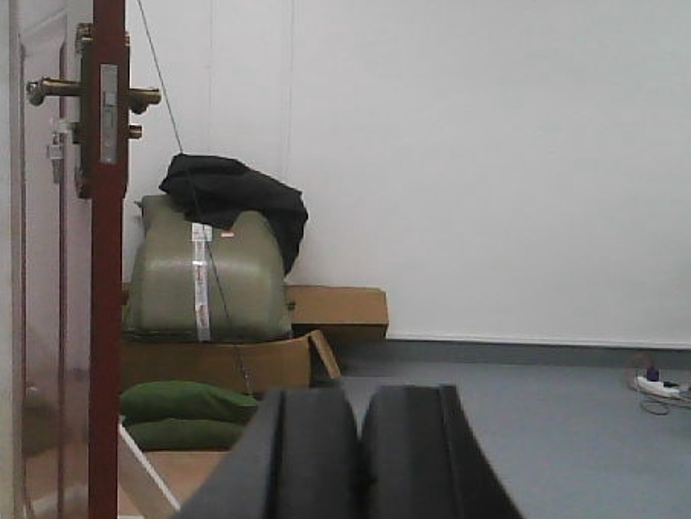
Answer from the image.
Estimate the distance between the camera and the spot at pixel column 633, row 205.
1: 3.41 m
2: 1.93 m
1
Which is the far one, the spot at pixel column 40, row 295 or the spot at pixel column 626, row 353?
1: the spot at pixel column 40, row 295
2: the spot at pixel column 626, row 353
2
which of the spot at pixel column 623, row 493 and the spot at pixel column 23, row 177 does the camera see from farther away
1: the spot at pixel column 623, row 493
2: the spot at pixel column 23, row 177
1
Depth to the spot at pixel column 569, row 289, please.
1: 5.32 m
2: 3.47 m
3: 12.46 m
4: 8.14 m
2
